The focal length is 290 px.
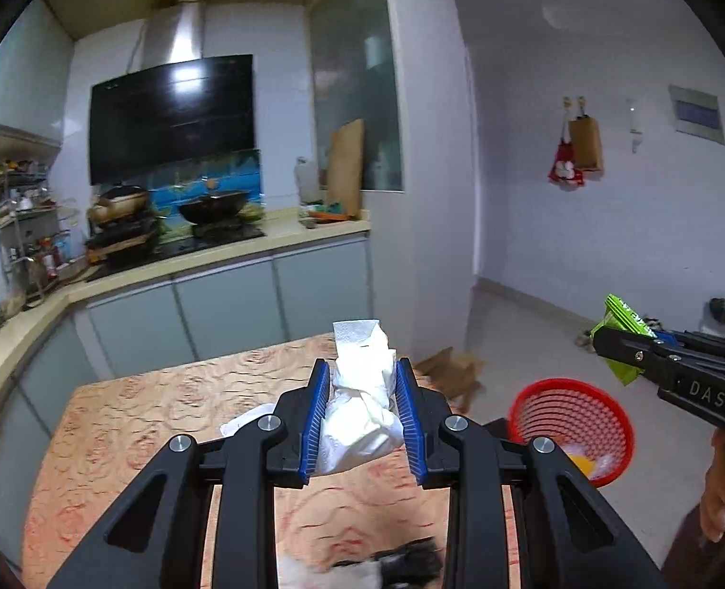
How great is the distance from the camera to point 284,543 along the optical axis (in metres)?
0.19

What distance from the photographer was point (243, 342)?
1007 millimetres

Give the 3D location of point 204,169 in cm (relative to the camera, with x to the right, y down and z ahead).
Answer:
(-77.1, -61.2, 119.3)

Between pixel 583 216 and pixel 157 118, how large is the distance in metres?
2.42

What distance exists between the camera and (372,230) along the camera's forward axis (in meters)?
1.09

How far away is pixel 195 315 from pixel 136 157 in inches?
32.27

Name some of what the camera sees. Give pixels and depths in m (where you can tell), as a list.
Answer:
- crumpled white paper towel (362,404): 0.102 m
- red mesh basket (573,408)
- yellow scrap (580,461)
- rose-patterned table (136,419): 0.320 m

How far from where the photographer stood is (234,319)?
96.6 centimetres

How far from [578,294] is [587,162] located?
88.8cm

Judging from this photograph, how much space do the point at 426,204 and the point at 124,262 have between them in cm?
112.0

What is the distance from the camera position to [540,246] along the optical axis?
5.988 feet

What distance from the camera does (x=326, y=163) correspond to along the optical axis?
4.428ft

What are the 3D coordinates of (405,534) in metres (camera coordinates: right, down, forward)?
(0.040, 0.219, 0.200)

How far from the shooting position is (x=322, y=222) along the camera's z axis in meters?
1.15

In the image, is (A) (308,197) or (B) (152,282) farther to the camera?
(A) (308,197)

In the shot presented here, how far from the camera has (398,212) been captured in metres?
0.94

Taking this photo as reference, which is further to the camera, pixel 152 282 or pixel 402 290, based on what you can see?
pixel 402 290

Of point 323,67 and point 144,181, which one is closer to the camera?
point 144,181
